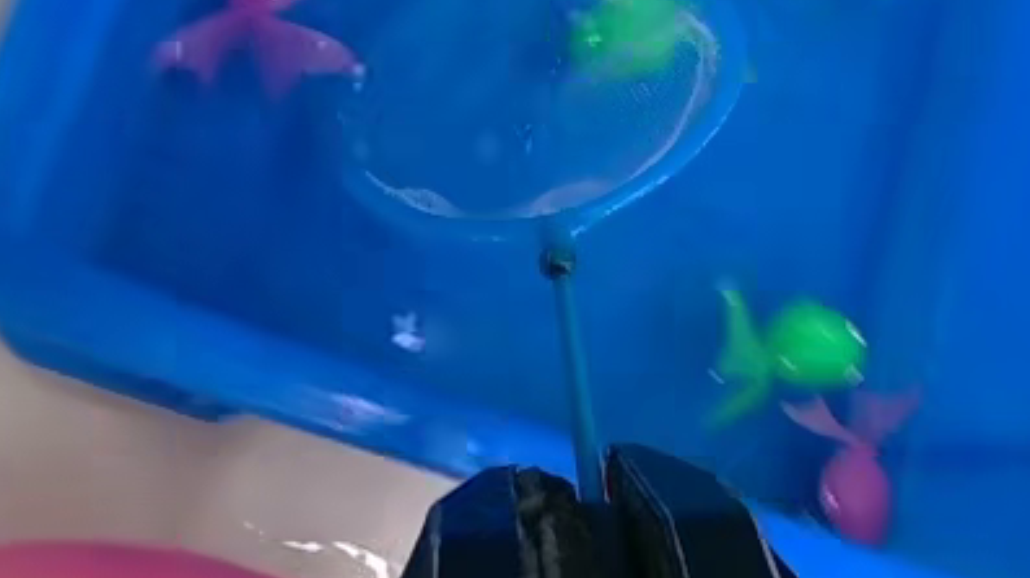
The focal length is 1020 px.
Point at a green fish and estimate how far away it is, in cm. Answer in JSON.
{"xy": [810, 348], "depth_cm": 22.8}
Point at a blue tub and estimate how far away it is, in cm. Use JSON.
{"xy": [950, 156], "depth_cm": 23.9}
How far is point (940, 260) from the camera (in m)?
0.230
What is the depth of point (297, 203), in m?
0.196
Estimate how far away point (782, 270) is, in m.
0.233
